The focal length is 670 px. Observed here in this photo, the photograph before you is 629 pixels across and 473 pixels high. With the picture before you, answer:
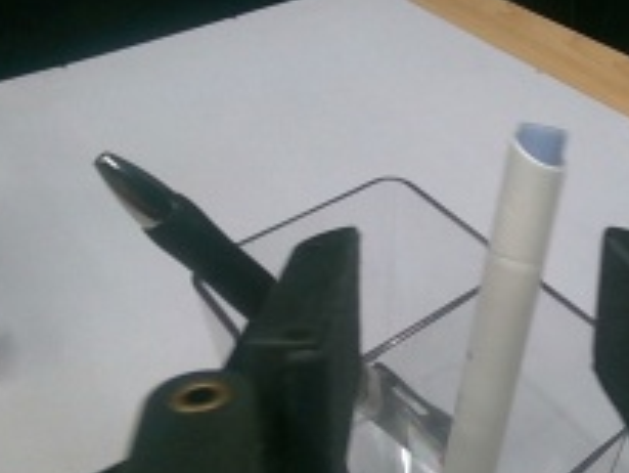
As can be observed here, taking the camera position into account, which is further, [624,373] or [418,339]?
[418,339]

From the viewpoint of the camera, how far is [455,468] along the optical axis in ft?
0.51

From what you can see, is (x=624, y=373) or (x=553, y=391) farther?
(x=553, y=391)

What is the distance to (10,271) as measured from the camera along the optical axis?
318mm

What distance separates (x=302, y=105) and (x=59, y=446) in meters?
0.24

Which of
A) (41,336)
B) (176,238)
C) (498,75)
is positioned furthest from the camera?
(498,75)

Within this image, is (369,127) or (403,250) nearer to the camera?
(403,250)

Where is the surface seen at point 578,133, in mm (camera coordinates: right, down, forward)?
(152, -59, 368)

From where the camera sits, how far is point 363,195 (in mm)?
176

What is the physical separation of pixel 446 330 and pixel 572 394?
3.4 cm

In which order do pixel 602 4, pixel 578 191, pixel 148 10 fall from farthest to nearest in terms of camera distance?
1. pixel 602 4
2. pixel 148 10
3. pixel 578 191

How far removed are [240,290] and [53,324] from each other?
0.17 metres

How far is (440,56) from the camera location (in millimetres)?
451

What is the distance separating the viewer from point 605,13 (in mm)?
1535

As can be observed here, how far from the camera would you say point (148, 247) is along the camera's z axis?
0.32 m

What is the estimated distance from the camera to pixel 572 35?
509 millimetres

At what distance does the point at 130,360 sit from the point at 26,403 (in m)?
0.04

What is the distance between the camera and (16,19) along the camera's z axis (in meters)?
0.52

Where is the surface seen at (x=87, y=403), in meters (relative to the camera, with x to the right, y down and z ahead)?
(-0.082, 0.062, 0.259)

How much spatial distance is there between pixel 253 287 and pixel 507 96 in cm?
30.2

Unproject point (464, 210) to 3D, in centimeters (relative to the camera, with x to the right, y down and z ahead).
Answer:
(7.5, -1.3, 32.4)

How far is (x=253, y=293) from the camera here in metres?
0.15

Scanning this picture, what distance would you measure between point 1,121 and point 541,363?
1.207 feet
